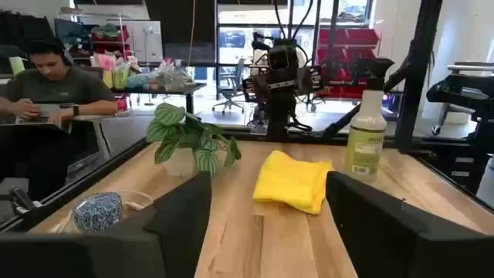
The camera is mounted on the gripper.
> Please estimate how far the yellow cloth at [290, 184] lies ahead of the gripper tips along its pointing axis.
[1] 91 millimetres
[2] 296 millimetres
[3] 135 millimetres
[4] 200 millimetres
2
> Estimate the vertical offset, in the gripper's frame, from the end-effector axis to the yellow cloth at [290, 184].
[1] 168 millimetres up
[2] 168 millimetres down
2
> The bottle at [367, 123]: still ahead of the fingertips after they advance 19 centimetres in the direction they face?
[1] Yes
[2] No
1
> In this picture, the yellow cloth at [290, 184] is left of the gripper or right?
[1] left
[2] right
2
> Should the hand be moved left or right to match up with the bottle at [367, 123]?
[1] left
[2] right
2
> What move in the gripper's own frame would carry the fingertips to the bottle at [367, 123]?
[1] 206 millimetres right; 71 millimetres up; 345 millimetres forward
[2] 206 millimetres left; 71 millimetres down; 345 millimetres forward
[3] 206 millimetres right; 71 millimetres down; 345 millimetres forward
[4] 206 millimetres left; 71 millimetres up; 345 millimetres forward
3
